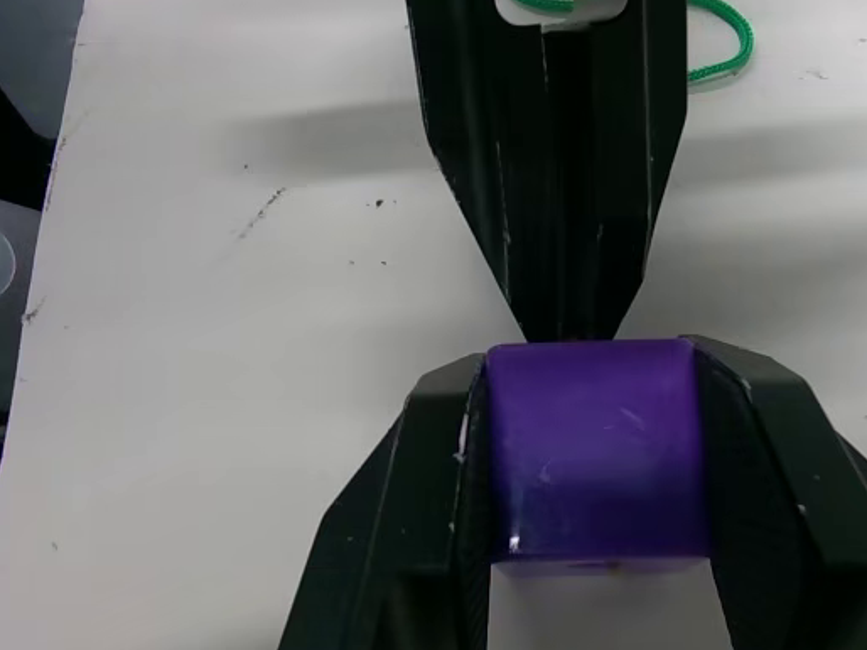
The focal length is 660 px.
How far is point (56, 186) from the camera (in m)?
0.140
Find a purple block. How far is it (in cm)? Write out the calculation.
Location: (597, 451)
Edge pixels: (590, 343), (603, 562)
Apparent span = √((603 - 590)² + (562 - 343)²) = 219 px
Physical span ≈ 2.8 cm
Distance from the camera = focal length · physical span / apparent span = 660 · 2.8 / 219 = 8.4 cm
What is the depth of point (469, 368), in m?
0.085
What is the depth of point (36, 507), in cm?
11.0
